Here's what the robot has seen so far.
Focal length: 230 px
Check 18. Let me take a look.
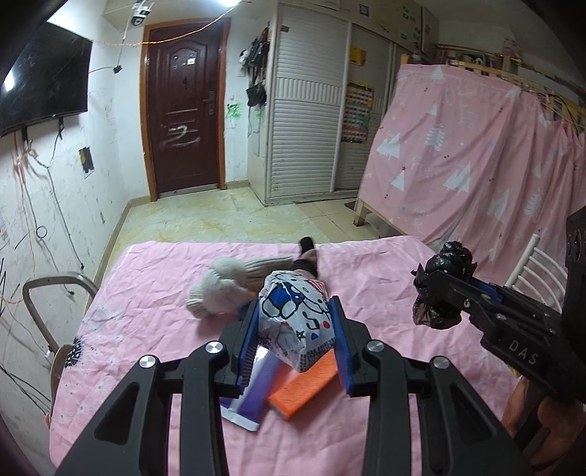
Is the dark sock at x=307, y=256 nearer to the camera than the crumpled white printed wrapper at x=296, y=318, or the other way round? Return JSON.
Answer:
{"value": "crumpled white printed wrapper"}
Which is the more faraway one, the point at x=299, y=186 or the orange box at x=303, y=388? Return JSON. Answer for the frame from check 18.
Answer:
{"value": "point at x=299, y=186"}
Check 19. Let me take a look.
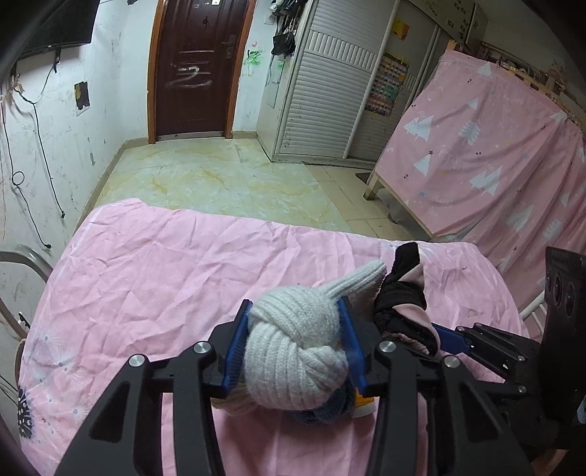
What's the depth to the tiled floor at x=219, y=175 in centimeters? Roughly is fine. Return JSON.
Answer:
{"value_cm": 161}
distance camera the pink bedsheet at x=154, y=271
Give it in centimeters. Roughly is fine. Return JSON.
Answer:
{"value_cm": 15}
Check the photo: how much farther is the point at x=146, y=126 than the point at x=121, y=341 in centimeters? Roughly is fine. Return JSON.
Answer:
{"value_cm": 155}
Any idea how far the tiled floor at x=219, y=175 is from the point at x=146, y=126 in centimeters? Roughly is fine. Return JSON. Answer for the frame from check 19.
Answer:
{"value_cm": 114}
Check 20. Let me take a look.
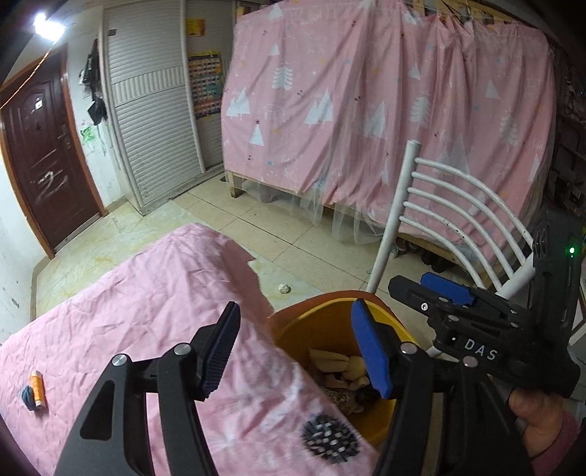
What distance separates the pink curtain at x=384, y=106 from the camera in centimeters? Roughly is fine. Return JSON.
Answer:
{"value_cm": 92}
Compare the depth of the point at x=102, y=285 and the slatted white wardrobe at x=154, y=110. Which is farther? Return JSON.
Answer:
{"value": "slatted white wardrobe at x=154, y=110"}
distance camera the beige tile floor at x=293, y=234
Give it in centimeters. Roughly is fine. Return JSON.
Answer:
{"value_cm": 149}
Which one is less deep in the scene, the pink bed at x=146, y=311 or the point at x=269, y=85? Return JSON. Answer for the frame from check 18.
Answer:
{"value": "pink bed at x=146, y=311"}
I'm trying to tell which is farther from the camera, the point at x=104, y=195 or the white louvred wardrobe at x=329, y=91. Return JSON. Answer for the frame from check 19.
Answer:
{"value": "white louvred wardrobe at x=329, y=91"}
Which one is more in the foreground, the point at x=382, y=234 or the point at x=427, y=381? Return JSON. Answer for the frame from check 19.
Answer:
{"value": "point at x=427, y=381"}
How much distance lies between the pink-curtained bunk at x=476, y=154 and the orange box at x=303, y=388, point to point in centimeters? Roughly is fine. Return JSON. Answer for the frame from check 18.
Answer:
{"value_cm": 152}
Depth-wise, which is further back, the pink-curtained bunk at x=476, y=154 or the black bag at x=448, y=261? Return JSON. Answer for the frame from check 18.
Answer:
{"value": "pink-curtained bunk"}
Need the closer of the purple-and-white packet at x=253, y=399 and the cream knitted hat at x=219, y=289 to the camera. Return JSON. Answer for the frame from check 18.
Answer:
{"value": "purple-and-white packet"}
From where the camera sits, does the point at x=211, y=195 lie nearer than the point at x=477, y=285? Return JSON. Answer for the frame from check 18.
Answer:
{"value": false}
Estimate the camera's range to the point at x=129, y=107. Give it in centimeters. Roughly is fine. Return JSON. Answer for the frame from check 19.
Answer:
{"value_cm": 140}
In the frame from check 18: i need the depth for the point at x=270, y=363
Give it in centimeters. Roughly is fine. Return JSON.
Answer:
{"value_cm": 19}
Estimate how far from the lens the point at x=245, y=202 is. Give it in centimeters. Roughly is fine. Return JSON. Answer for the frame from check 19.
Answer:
{"value_cm": 146}
